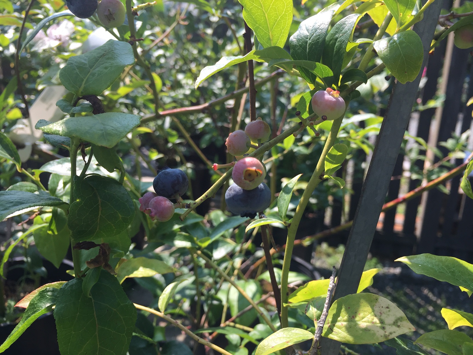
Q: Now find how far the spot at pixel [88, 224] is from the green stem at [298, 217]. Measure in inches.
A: 3.2 in
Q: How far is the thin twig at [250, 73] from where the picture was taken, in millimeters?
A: 190 mm
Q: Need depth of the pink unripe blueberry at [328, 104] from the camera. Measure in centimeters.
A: 14.9 cm
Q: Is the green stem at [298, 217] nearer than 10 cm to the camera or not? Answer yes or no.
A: no
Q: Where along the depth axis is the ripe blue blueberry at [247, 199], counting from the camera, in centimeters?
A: 17.1 cm
